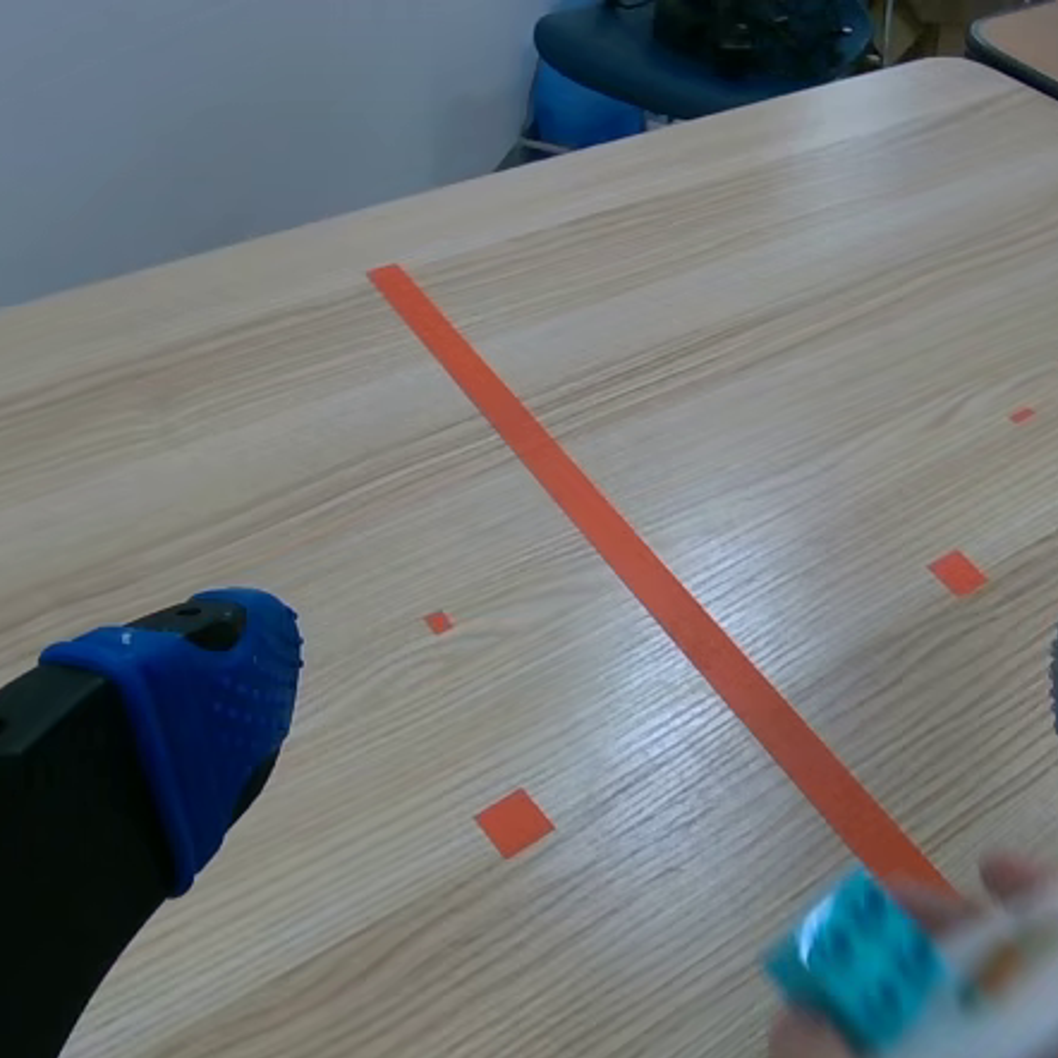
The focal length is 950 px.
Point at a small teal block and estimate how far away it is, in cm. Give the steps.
Location: (860, 963)
Opposite edges: (817, 1011), (912, 920)
Size in the image = sqrt((912 - 817)^2 + (1011 - 920)^2) = 132 px
Real size ≈ 3.4 cm
Distance = focal length * real size / size in the image = 950 * 3.4 / 132 = 24.5 cm
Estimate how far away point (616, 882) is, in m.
0.306
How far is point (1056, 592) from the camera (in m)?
0.393
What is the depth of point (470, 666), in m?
0.355
